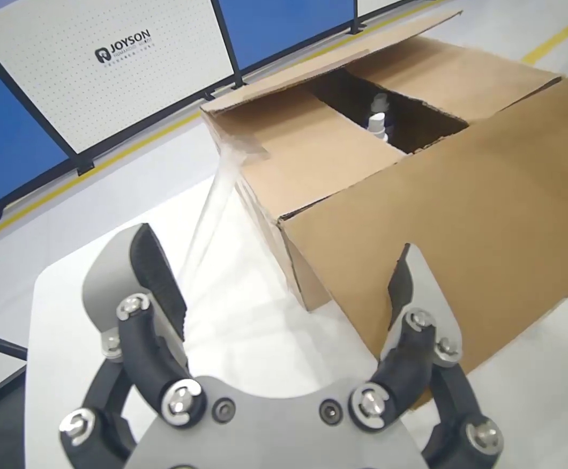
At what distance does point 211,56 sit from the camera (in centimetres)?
200.6

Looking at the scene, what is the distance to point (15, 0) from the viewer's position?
1194mm

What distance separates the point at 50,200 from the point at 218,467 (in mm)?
2377

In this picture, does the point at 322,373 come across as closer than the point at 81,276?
Yes

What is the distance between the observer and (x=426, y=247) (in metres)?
0.140

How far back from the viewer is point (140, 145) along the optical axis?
1919mm

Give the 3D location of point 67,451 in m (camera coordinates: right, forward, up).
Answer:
(-0.057, 0.060, -0.058)

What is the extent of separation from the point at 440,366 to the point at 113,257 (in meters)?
0.118

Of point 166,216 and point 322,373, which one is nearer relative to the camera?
point 322,373

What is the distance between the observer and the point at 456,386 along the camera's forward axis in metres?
0.077

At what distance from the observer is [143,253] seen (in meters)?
0.098

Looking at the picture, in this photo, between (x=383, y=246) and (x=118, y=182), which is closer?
(x=383, y=246)

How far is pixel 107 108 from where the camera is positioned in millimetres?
1779

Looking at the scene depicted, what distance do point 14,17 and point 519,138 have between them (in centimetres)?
233.4

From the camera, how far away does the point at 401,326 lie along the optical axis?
0.084 m

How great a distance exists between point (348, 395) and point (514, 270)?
12.4 cm

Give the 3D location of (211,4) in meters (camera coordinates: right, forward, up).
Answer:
(-0.542, 1.802, 1.734)
